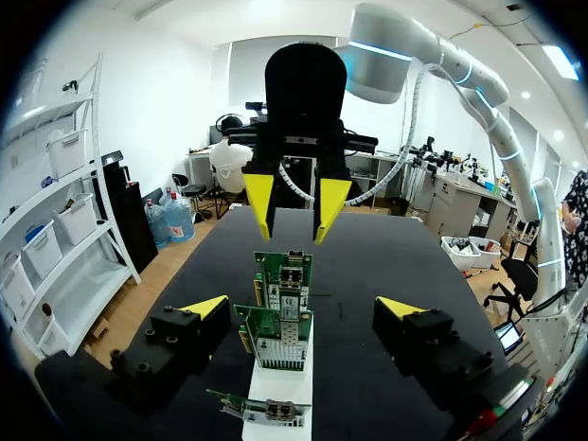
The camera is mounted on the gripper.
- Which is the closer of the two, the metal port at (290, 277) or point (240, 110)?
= metal port at (290, 277)
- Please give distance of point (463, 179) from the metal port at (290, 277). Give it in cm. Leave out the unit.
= 260.5
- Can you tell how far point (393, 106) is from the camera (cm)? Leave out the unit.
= 232.8
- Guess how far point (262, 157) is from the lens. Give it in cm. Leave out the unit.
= 16.0
